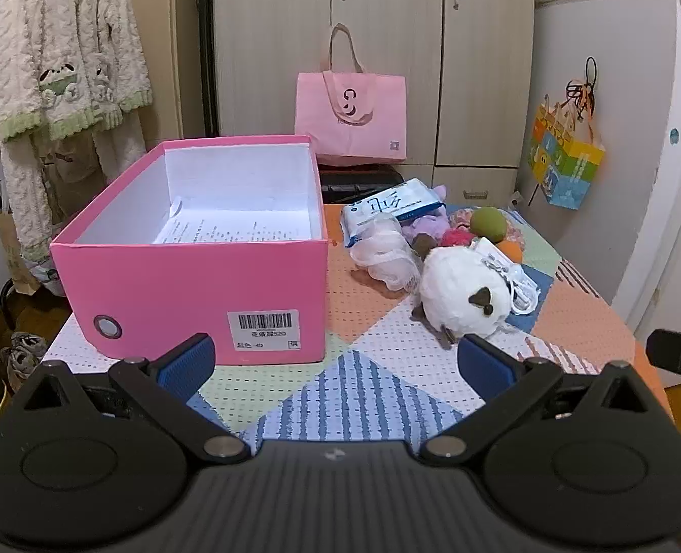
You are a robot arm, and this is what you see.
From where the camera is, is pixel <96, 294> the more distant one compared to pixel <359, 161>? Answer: No
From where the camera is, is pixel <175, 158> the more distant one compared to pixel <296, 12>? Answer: No
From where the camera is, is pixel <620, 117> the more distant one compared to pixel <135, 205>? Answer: Yes
